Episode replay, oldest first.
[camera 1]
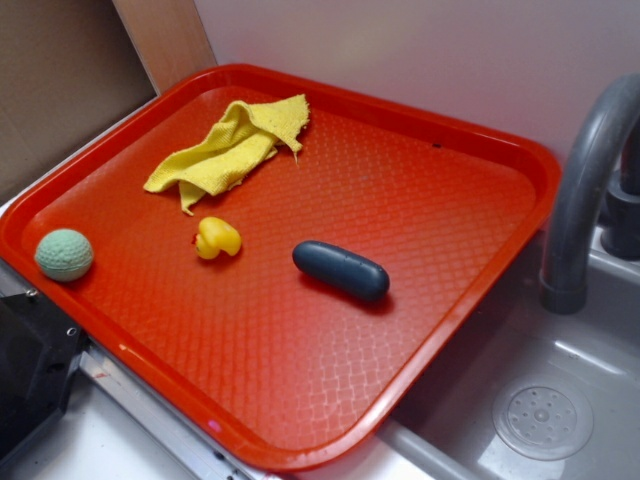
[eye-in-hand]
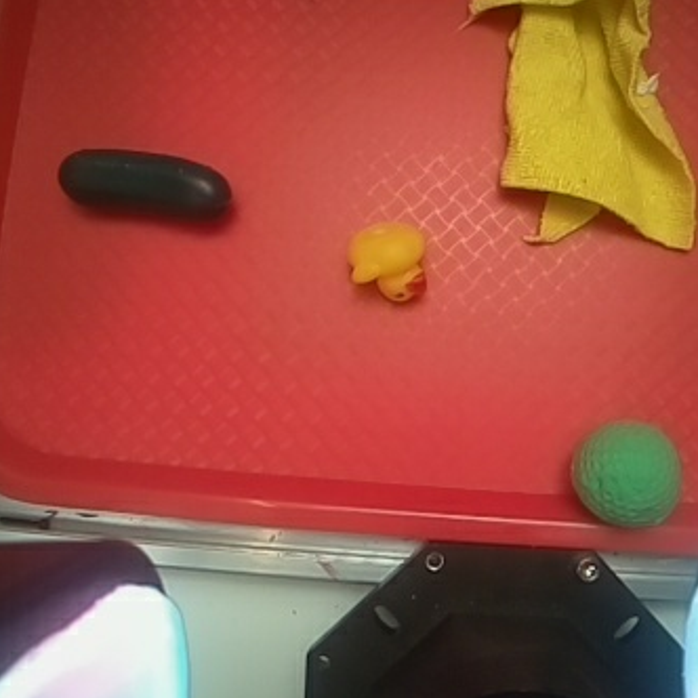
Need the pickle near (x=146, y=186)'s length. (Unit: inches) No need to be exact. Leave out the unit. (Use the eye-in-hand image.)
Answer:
3
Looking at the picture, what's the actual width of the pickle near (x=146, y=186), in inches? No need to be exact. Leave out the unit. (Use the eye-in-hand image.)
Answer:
1
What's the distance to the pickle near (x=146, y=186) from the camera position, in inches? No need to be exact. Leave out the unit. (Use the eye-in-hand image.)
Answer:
11
